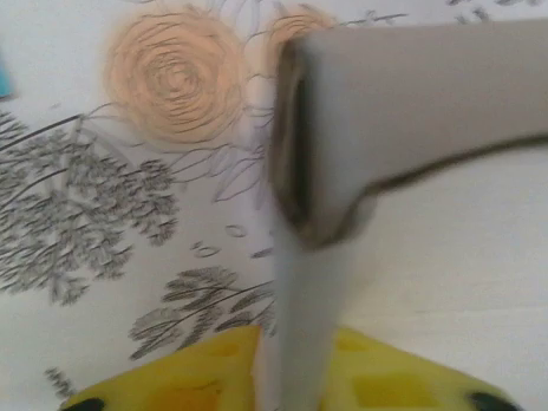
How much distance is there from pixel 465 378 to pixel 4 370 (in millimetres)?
102

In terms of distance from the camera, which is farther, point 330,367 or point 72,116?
point 72,116

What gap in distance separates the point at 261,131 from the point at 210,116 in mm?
16

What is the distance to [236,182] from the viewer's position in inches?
5.29

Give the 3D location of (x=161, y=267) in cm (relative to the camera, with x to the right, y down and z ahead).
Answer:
(-3.0, 1.7, 12.5)

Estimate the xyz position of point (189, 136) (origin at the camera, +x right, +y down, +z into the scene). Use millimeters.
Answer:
(-24, -20, 130)

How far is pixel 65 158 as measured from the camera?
0.118 meters

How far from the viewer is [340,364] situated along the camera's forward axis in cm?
7.4

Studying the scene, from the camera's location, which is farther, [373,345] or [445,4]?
[445,4]

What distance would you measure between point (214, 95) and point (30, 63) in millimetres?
49

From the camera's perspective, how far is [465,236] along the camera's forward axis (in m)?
0.138

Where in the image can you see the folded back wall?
(463,89)

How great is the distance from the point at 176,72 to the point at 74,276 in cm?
6.1

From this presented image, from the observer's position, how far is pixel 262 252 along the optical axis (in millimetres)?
136

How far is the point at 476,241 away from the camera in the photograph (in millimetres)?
138

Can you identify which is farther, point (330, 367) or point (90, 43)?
point (90, 43)

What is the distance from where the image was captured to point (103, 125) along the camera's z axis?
12.2cm

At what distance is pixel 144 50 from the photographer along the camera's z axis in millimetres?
127
